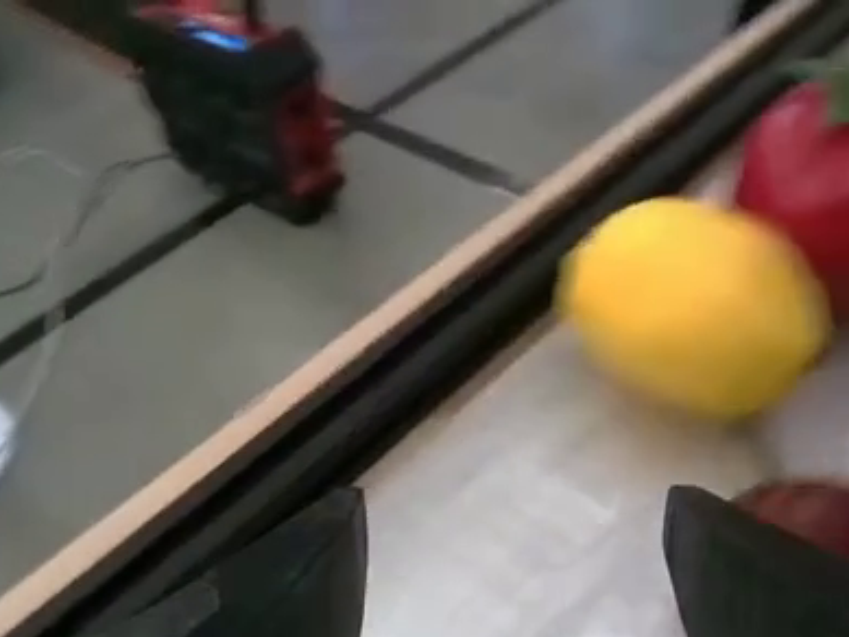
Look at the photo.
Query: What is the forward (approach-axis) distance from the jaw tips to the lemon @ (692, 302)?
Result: 0.070 metres
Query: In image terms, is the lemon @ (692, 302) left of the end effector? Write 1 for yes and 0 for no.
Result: 0
